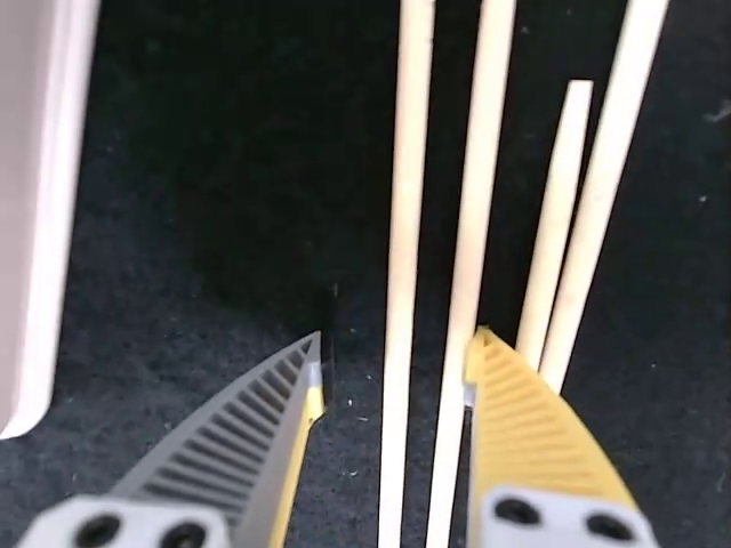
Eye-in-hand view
Estimate the distance that separates the basket wall at 40,204 and the spot at 431,155.
Answer:
Looks like 0.084 m.
The spot at 256,223 closer than 0.07 m to the lens? (Y/N)
Answer:
N
What distance is the basket wall at 40,204 from the camera at?
Answer:
It's roughly 0.112 m from the lens.
Distance of the spot at 615,215 from camera < 0.2 m? (Y/N)
Answer:
Y
Give the depth of the spot at 431,155 relative to the camera.
Answer:
It's roughly 0.107 m from the lens.
Guess how far the spot at 589,414 is from the lens.
Answer:
Somewhere near 0.131 m.
What depth does the camera see the spot at 171,262 at?
Answer:
That's 0.118 m.
